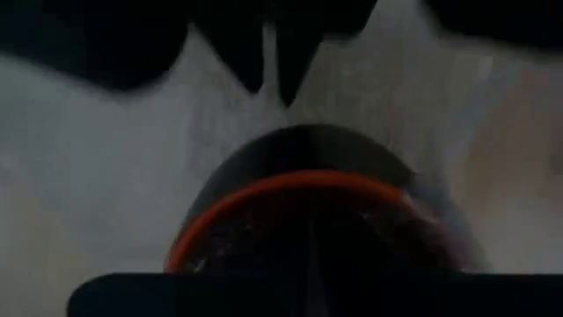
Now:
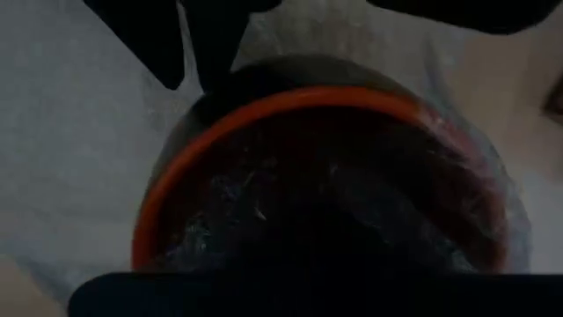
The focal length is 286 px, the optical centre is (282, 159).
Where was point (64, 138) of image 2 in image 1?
[113, 183]
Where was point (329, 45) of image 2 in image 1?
[340, 110]
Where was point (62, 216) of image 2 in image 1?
[105, 248]
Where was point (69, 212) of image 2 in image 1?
[111, 245]
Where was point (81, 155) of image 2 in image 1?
[125, 198]
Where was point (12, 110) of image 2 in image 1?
[77, 159]
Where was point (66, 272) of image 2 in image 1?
hidden
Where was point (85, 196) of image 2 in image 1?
[125, 233]
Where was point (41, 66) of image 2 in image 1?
[102, 125]
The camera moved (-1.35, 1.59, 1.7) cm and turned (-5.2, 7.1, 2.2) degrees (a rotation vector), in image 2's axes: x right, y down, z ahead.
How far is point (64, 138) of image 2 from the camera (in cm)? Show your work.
Same point in image 1: (113, 183)
Lens distortion: small
Corrected for the turn = (113, 183) rotated by (5.2, -7.1, -2.2) degrees = (63, 166)
Disparity in y = 166 - 138 = 28 px
Pixels from centre = 166 - 159 = 7 px
Depth = (focal length * move down - pixels from centre * move ahead) / disparity = (286 * 1.59 - 7 * 1.7) / 28 = (454.74 - 11.9) / 28 = 442.84 / 28 = 15.8 cm
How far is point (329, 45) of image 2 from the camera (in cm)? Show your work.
Same point in image 1: (340, 110)
Lens distortion: small
Corrected for the turn = (340, 110) rotated by (5.2, -7.1, -2.2) degrees = (302, 82)
Disparity in y = 82 - 45 = 37 px
Pixels from centre = 82 - 159 = -77 px
Depth = (focal length * move down - pixels from centre * move ahead) / disparity = (286 * 1.59 - (-77) * 1.7) / 37 = (454.74 - (-130.9)) / 37 = 585.64 / 37 = 15.8 cm
